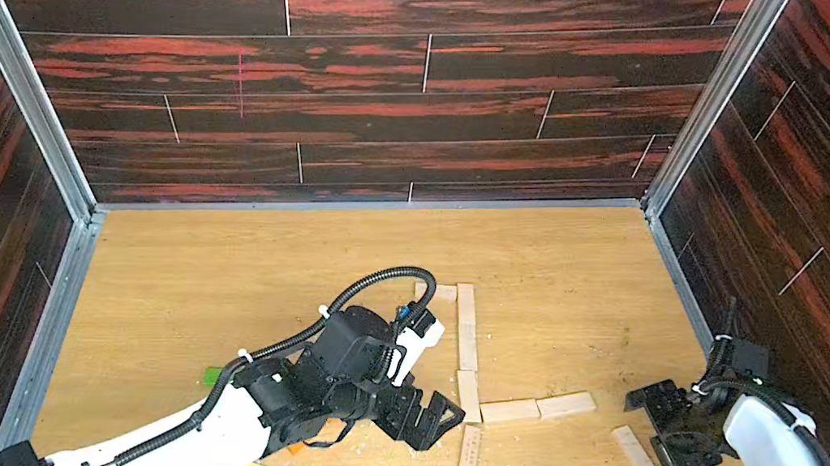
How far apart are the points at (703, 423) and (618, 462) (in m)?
0.225
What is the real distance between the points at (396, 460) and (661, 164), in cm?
78.9
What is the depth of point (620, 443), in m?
0.892
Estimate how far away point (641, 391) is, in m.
0.818
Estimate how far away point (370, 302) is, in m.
1.077
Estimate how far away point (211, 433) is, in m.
0.510
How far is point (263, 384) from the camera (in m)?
0.568
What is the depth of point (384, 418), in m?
0.671
